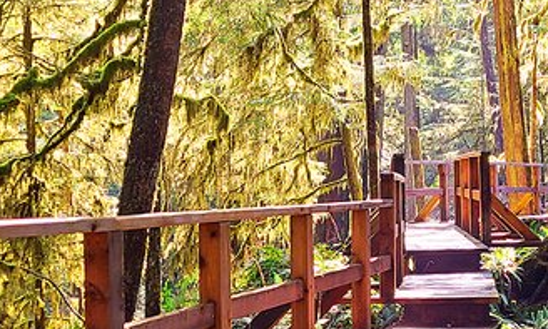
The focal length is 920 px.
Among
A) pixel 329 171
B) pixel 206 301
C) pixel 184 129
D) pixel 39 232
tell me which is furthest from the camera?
pixel 329 171

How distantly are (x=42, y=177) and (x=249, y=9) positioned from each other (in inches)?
157

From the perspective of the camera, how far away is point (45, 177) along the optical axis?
27.8 ft

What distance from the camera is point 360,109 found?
43.2 feet

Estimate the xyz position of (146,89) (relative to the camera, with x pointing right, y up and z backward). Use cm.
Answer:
(-86, 51, -627)

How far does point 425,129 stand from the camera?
114ft

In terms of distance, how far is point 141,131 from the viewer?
20.4 feet

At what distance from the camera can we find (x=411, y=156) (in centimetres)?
2709

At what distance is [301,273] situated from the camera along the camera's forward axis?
6.29m

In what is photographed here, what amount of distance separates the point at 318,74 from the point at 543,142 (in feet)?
61.7

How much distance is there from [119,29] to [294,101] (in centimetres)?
353

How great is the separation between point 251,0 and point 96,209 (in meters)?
3.73

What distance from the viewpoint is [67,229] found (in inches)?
148

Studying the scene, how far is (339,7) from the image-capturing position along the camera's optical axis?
43.1 feet

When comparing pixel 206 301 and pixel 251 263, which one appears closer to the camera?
pixel 206 301

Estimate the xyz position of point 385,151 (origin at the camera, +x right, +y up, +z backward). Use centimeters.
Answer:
(417, 50, -3455)

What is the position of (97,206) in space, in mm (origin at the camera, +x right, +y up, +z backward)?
(-1777, -423, -9395)

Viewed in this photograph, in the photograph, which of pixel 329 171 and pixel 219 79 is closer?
pixel 219 79

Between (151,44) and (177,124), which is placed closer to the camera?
(151,44)

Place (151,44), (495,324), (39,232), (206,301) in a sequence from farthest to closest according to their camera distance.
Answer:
(495,324), (151,44), (206,301), (39,232)

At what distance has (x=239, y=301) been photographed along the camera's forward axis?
536cm

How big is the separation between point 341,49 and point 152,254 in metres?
5.93

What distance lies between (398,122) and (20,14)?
2235 centimetres
